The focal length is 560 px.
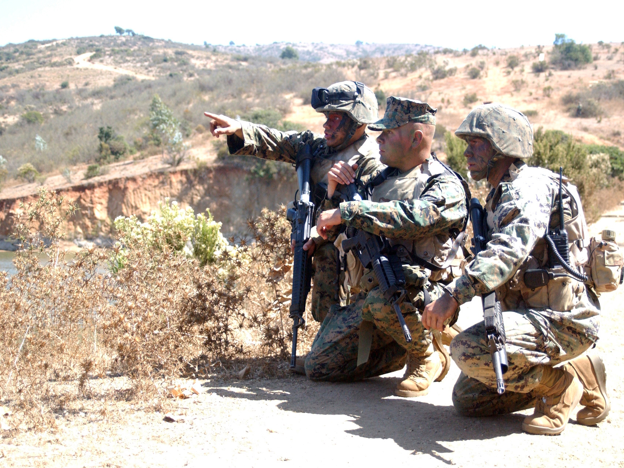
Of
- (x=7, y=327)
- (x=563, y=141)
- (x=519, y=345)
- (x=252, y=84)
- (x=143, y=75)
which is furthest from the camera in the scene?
(x=143, y=75)

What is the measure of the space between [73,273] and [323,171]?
221 centimetres

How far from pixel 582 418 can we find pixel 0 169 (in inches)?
1110

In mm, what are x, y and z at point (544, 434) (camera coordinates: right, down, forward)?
(1301, 1125, 3192)

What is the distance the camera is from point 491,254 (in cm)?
293

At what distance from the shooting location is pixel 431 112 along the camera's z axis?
12.9 ft

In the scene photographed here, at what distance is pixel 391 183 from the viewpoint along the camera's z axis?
3947 millimetres

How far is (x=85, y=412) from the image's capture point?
3.53 metres

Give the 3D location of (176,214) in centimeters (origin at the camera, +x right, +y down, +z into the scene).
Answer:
(-190, -27, 790)

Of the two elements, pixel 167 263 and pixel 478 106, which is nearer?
pixel 478 106

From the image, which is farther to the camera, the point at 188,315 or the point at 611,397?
the point at 188,315

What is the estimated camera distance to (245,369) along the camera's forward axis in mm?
4405

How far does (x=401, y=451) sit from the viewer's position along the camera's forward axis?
9.93 ft

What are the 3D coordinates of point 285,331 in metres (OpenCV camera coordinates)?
(-0.26, 0.96, 5.54)

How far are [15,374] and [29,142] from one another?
3111 centimetres

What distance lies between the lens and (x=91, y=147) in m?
26.4

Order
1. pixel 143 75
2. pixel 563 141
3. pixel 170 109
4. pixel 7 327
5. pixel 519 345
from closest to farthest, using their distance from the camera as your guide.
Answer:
pixel 519 345
pixel 7 327
pixel 563 141
pixel 170 109
pixel 143 75

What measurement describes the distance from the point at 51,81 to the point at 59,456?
54.8 meters

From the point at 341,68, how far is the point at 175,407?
41.9 meters

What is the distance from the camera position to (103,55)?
64.4 metres

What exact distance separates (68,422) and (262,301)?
88.9 inches

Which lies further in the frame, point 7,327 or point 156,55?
point 156,55

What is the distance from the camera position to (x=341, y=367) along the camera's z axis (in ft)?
13.8
